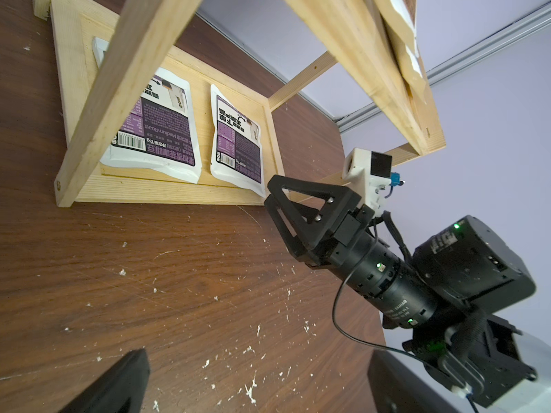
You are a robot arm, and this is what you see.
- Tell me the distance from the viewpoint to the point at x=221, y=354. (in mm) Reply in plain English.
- The point at x=221, y=354 has a depth from the camera of 248mm.
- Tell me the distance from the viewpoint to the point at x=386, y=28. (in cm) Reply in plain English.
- The point at x=386, y=28 appears at a camera distance of 15.9cm.
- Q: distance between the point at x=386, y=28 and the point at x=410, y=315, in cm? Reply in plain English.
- distance from the point at x=386, y=28 to the point at x=410, y=315 is roughly 22.5cm
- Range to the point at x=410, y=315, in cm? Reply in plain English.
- Along the camera's viewing axis, the point at x=410, y=315 is 23.3cm out.
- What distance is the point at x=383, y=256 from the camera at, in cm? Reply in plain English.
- In camera coordinates, the point at x=383, y=256 has a depth of 23.9cm.
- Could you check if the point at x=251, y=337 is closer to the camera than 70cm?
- Yep
